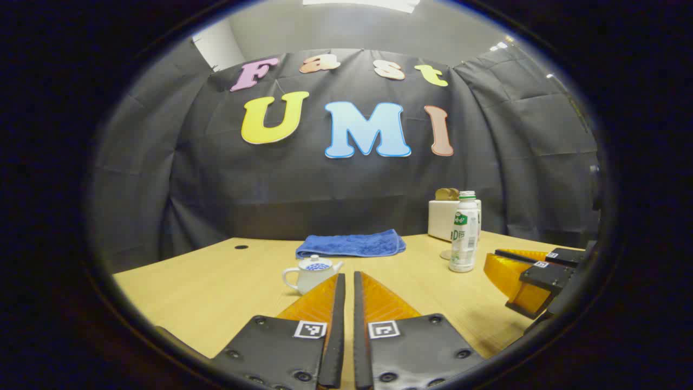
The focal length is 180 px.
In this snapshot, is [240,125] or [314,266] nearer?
[314,266]

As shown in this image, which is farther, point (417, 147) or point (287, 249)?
point (417, 147)

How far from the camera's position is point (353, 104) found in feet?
2.29

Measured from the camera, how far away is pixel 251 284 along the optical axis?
29.7cm

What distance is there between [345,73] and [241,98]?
599mm

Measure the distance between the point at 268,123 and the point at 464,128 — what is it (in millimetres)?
1018

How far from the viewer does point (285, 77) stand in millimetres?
700

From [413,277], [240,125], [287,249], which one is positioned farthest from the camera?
[240,125]

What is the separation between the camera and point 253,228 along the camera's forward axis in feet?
2.23

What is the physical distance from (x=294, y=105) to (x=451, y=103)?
0.87 meters

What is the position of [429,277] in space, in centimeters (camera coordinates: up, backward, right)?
(-19.4, -31.5, 18.0)

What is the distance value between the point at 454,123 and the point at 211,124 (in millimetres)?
1338

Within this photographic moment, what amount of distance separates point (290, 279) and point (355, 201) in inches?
16.97

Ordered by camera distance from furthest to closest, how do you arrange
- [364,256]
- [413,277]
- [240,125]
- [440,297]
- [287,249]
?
[240,125] → [287,249] → [364,256] → [413,277] → [440,297]

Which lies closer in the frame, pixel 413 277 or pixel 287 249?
pixel 413 277

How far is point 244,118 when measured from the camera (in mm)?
670

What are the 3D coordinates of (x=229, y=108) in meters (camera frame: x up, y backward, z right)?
(0.577, -0.669, -0.661)

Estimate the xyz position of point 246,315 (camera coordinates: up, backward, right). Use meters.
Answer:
(-0.214, -0.182, -0.165)

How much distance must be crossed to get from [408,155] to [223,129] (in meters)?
0.93

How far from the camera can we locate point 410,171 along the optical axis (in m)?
0.70

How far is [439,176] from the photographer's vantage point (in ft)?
2.30

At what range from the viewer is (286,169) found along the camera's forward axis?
675mm

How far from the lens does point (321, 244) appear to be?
1.730 ft
